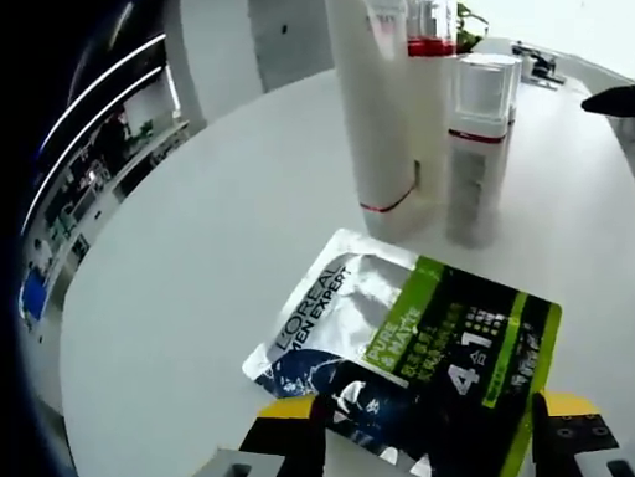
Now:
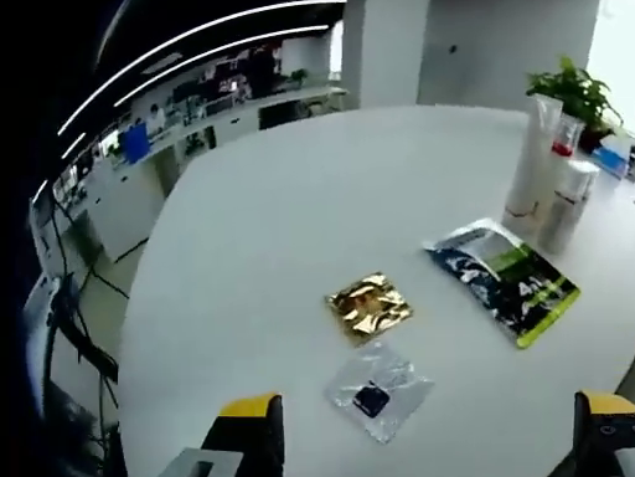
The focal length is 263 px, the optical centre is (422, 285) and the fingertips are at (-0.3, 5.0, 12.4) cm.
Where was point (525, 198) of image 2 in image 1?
[388, 171]
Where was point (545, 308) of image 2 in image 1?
[520, 384]
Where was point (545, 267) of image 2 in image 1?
[481, 291]
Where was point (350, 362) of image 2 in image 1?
out of view
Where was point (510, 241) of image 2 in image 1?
[396, 263]
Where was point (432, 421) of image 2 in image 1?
out of view
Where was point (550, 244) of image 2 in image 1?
[472, 230]
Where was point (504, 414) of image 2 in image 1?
out of view
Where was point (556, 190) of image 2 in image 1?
[448, 127]
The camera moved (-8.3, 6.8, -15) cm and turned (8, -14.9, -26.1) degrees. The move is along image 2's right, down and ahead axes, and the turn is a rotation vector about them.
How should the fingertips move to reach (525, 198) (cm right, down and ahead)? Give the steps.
Same point in image 1: (388, 171)
Lens distortion: too large to triangulate
Estimated depth ≈ 29.0 cm
Right of the camera ≈ 12.5 cm
Down from the camera ≈ -10.6 cm
Offset = (right, down, depth) - fingertips = (12.5, -10.6, 29.0) - (-0.3, 5.0, 12.4) = (12.8, -15.6, 16.6) cm
If I closed now, would that point be between the fingertips? no
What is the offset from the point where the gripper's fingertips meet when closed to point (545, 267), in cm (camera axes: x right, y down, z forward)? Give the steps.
Same point in image 1: (481, 291)
Lens distortion: small
Without the rotation = (481, 291) rotated by (-8, 14.9, 26.1) degrees = (540, 375)
Parallax in y = 375 - 267 = 108 px
Pixels from centre = 375 - 285 = 90 px
Depth = (focal length × move down - pixels from centre × move ahead) / parallax = (263 × 6.8 - 90 × (-15)) / 108 = (1788.4 - (-1350)) / 108 = 3138.4 / 108 = 29.1 cm
Right of the camera ≈ 14.7 cm
Down from the camera ≈ -2.1 cm
Offset = (right, down, depth) - fingertips = (14.7, -2.1, 29.1) - (-0.3, 5.0, 12.4) = (15.0, -7.1, 16.7) cm
If I closed now, would that point be between the fingertips? no
